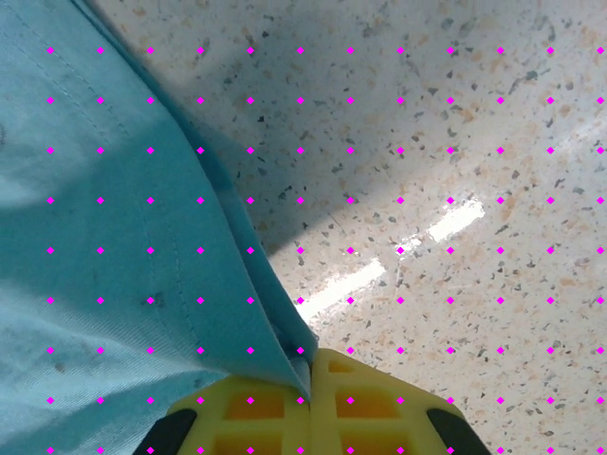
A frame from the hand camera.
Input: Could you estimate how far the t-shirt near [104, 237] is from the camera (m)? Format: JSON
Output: {"value_m": 0.117}
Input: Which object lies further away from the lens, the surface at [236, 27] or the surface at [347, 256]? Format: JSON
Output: {"value": "surface at [347, 256]"}
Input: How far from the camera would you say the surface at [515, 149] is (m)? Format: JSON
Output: {"value_m": 0.110}
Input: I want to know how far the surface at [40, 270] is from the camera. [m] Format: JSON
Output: {"value_m": 0.120}
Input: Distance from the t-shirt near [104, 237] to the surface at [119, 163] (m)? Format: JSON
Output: {"value_m": 0.025}
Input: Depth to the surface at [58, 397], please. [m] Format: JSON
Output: {"value_m": 0.138}
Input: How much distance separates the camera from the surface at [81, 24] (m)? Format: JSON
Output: {"value_m": 0.099}
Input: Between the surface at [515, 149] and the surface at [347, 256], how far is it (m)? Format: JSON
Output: {"value_m": 0.061}
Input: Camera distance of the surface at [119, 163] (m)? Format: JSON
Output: {"value_m": 0.111}
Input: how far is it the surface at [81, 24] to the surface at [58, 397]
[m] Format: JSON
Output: {"value_m": 0.129}
